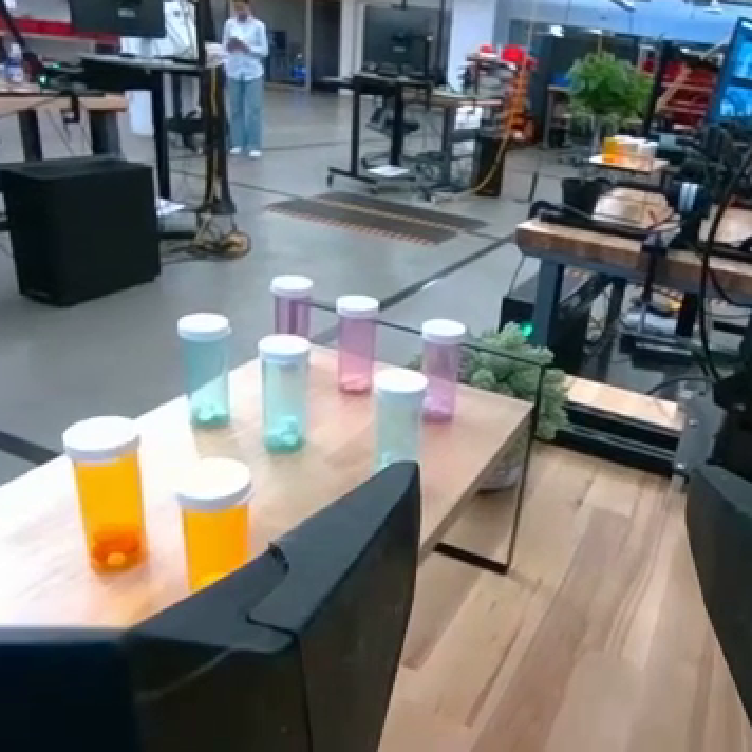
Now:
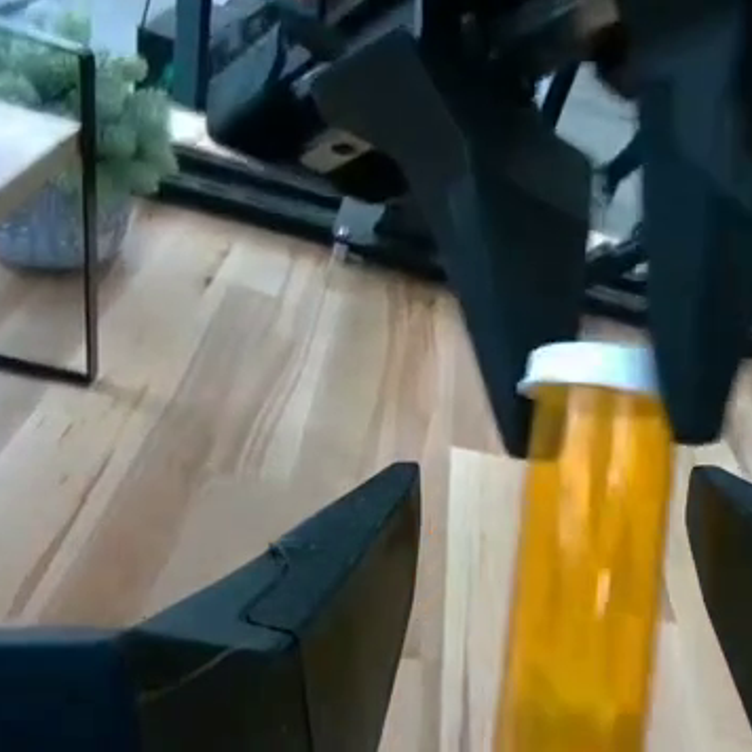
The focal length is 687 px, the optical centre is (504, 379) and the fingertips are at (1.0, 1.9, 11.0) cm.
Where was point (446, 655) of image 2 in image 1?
out of view
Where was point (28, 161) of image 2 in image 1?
[512, 429]
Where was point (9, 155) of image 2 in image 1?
[503, 424]
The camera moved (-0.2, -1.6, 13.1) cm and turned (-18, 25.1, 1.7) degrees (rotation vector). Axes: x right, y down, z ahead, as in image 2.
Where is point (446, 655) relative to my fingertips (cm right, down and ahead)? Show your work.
Same point in image 1: out of view, so can't triangulate
Depth by eye ~ 31.9 cm
Right of the camera = (x - centre x) * depth / focal length = (446 - 504) * 31.9 / 687 = -2.7 cm
Down from the camera = (y - centre y) * depth / focal length = (655 - 379) * 31.9 / 687 = 12.8 cm
Offset = (right, down, depth) - fingertips = (-2.7, 12.8, 31.9) - (1.0, 1.9, 11.0) = (-3.7, 10.9, 20.9) cm
If I closed now, would that point be between the fingertips? no
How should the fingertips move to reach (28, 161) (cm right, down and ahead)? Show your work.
Same point in image 1: (512, 429)
Lens distortion: small
With the camera's turn undone = (512, 429) rotated by (18, -25.1, -1.7) degrees = (183, 205)
Parallax in x = 183 - 28 = 155 px
Pixels from centre = 183 - 504 = -321 px
Depth = (focal length * move right - pixels from centre * move ahead) / parallax = (687 * (-0.2) - (-321) * 13.1) / 155 = (-137.4 - (-4205.1)) / 155 = 4067.7 / 155 = 26.2 cm
Right of the camera ~ -18.4 cm
Down from the camera ~ -8.5 cm
Offset = (right, down, depth) - fingertips = (-18.4, -8.5, 26.2) - (1.0, 1.9, 11.0) = (-19.4, -10.4, 15.2) cm
If I closed now, would that point be between the fingertips? no
